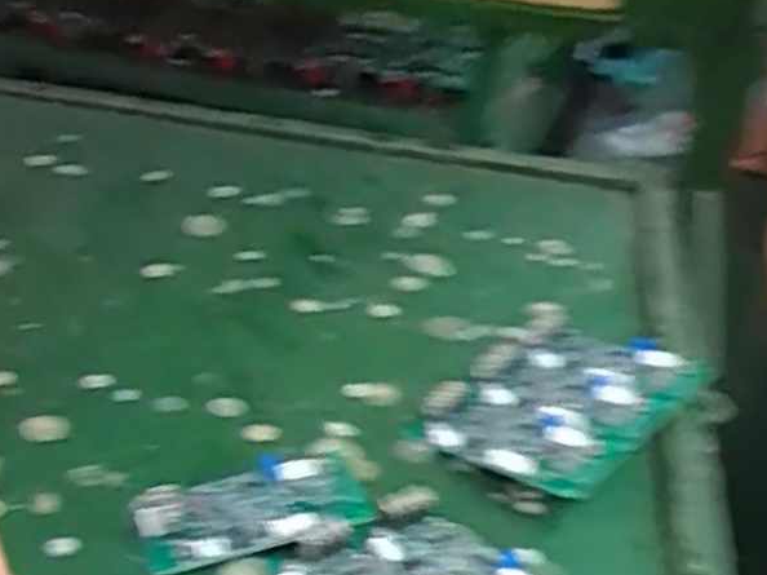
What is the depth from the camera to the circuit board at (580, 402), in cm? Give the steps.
Edge pixels: (425, 399), (693, 399)
Real span across the line of sight: about 15.2 cm
Apparent span = 693 - 425 = 268 px
Focal length: about 970 px
Distance from the camera = focal length * real span / apparent span = 970 * 15.2 / 268 = 55.0 cm
